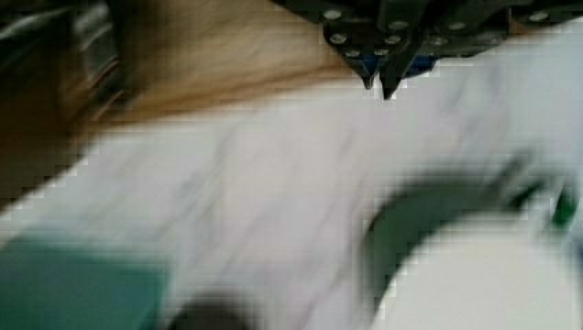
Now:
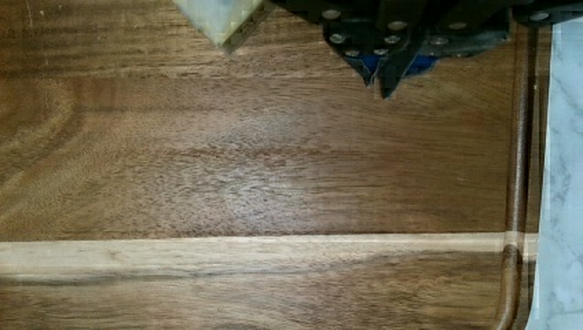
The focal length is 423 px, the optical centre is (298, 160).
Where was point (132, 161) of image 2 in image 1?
out of view
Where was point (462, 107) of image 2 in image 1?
out of view
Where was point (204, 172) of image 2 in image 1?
out of view
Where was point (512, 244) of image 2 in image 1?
out of view
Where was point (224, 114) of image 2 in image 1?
out of view
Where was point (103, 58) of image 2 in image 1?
out of view
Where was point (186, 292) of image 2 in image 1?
out of view
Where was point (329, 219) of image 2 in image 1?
out of view
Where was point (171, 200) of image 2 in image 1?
out of view
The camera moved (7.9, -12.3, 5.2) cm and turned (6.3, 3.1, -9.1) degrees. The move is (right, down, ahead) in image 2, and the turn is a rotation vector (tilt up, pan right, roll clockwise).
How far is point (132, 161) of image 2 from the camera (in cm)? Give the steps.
Same point in image 1: out of view, so can't triangulate
Depth by eye ≈ 19.1 cm
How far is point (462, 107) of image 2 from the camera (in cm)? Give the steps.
Same point in image 1: out of view, so can't triangulate
Depth by eye ≈ 19.3 cm
